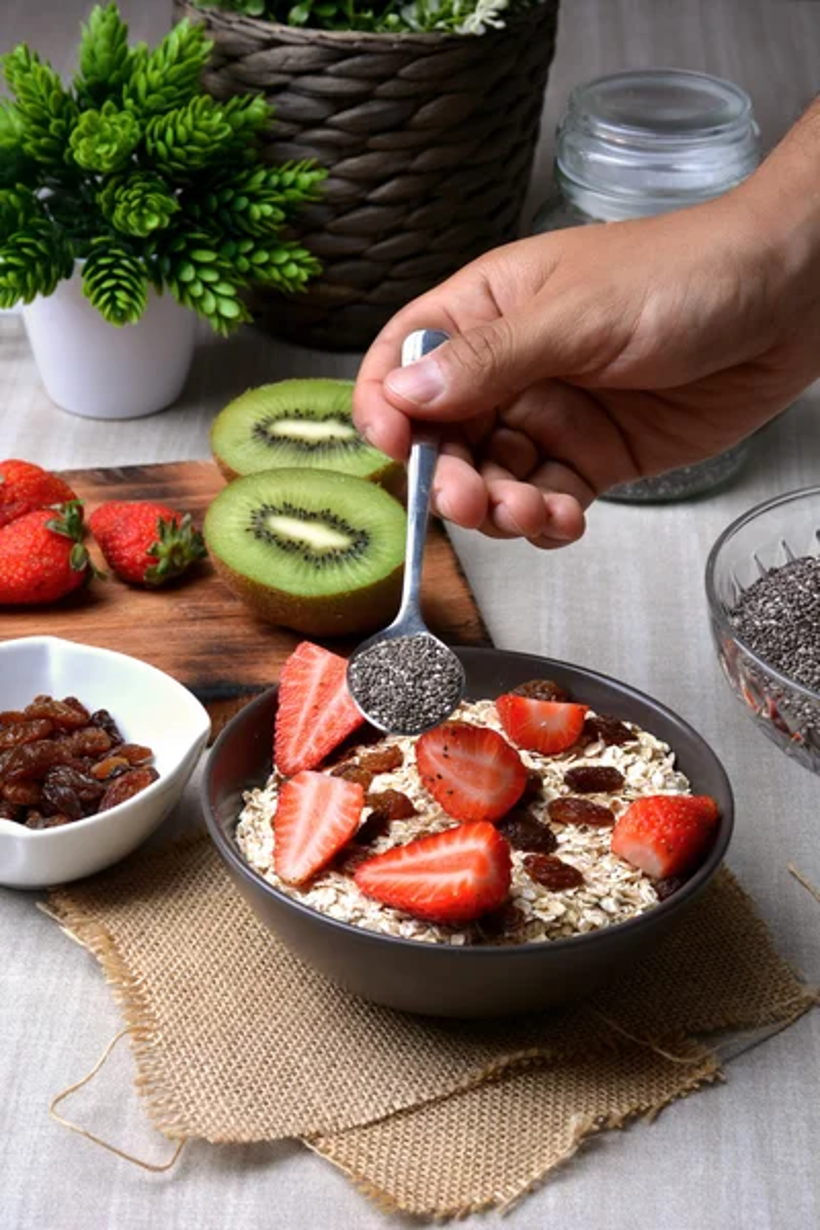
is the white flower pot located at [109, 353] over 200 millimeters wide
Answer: no
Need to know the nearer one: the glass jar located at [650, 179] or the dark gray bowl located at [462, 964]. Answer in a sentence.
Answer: In the depth comparison of the glass jar located at [650, 179] and the dark gray bowl located at [462, 964], the closer one is the dark gray bowl.
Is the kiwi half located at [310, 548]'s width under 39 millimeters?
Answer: no
